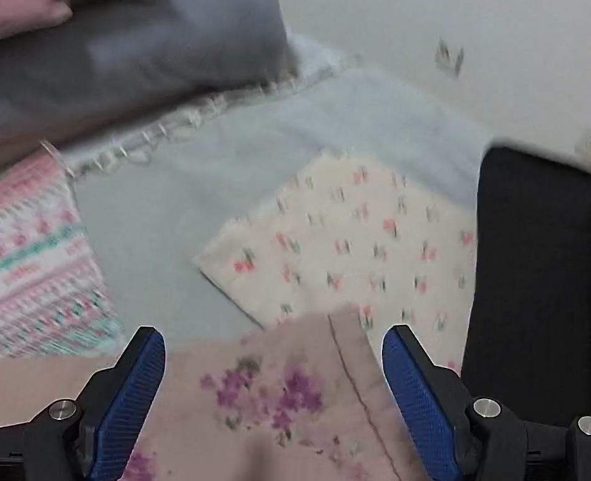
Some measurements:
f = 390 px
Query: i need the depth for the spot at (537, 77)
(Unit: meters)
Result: 0.825 meters
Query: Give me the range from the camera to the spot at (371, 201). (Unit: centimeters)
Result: 35.7 centimeters
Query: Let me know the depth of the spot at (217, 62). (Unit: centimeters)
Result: 45.8 centimeters
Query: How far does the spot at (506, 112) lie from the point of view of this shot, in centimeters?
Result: 96.4 centimeters
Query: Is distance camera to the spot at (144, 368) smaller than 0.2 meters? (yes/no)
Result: yes
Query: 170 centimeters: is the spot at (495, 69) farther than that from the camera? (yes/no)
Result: no
